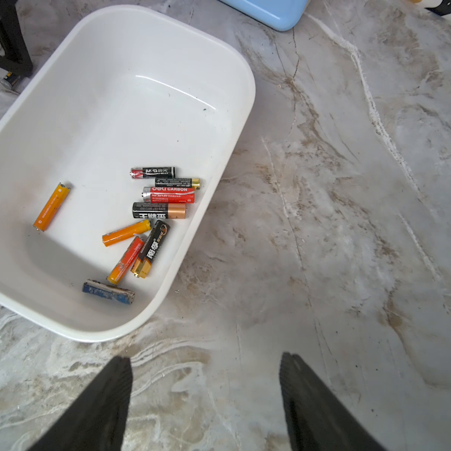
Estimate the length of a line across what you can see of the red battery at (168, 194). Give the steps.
Real span ≈ 4.9 cm
Opposite edges: (142, 194), (194, 195)
Apparent span = √((194 − 142)² + (195 − 194)²) = 52 px
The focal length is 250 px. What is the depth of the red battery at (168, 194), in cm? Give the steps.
Distance = focal length × real span ÷ apparent span = 250 × 4.9 ÷ 52 = 23.6 cm
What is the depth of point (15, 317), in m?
0.21
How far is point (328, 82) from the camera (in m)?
0.30
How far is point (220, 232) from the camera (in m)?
0.24
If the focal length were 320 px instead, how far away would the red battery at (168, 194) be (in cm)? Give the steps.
Distance = focal length × real span ÷ apparent span = 320 × 4.9 ÷ 52 = 30.2 cm
